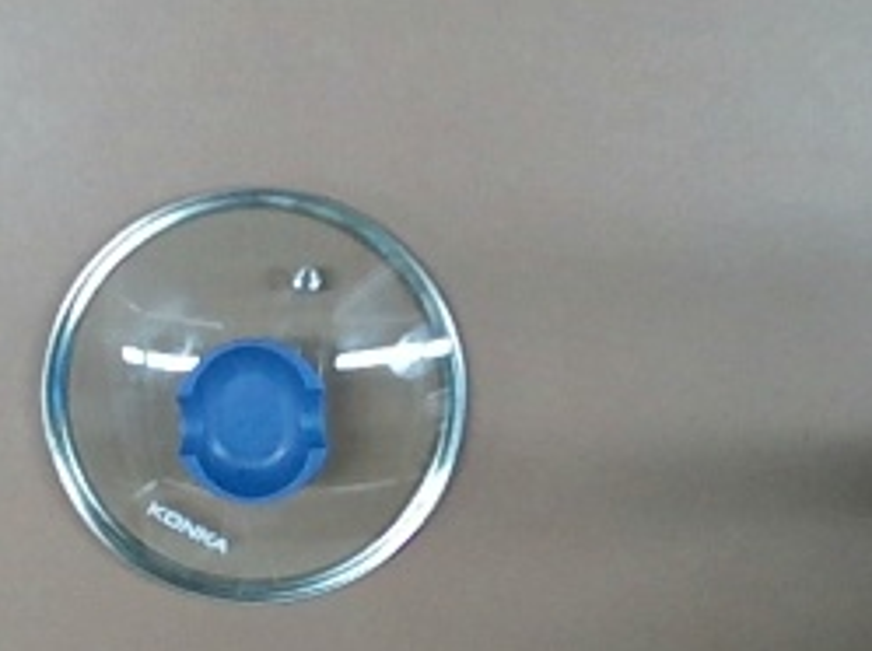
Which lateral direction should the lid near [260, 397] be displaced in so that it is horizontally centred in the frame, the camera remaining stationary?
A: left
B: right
B
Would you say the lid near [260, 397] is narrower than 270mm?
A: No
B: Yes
B
